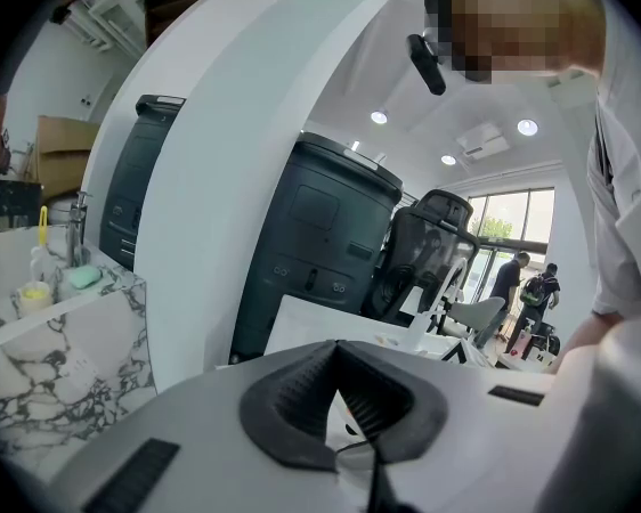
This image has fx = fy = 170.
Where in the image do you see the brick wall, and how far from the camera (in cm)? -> This photo doesn't show any brick wall.
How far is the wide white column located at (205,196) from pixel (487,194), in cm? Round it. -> 739cm
